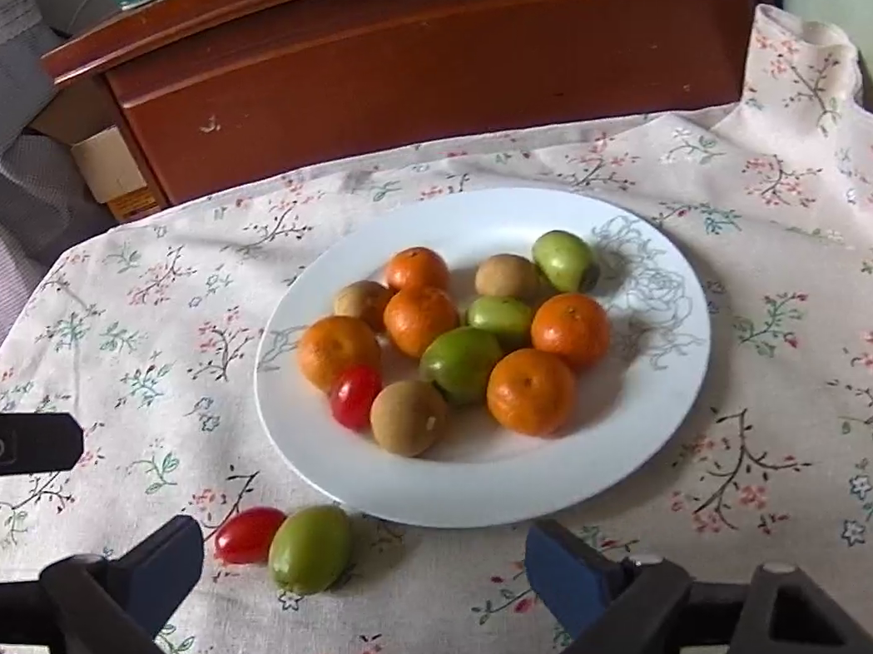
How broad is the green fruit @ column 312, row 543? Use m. Looks like 0.029 m.
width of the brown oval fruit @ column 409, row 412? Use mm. roughly 28 mm
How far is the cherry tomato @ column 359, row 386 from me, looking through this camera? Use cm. Roughly 24.6 cm from the viewpoint.
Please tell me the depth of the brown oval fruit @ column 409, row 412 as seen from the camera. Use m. Close to 0.228 m.
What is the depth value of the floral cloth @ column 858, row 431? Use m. Estimated at 0.179 m.
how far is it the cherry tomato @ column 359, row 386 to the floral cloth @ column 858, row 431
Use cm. Roughly 20.1 cm in a straight line.
